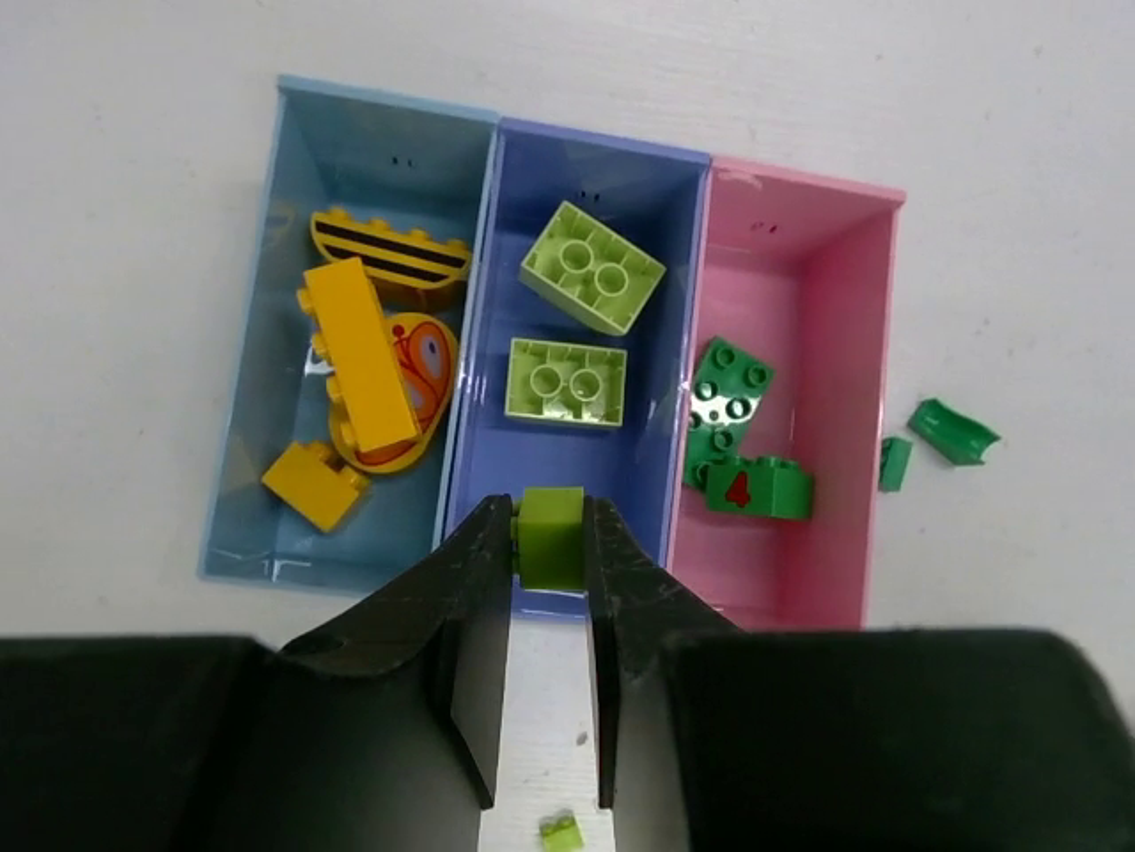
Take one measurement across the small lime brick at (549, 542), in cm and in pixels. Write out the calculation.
Physical size ~ 2.0 cm
Edge pixels: (549, 487), (549, 590)
Apparent size = 590 - 487 = 103 px
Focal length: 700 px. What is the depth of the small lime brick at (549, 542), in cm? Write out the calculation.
Distance from the camera = focal length * physical size / apparent size = 700 * 2.0 / 103 = 13.6 cm
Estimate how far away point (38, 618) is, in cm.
27.6
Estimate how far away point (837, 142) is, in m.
0.330
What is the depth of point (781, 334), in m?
0.317
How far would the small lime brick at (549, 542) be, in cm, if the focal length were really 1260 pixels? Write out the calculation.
Distance from the camera = focal length * physical size / apparent size = 1260 * 2.0 / 103 = 24.5 cm
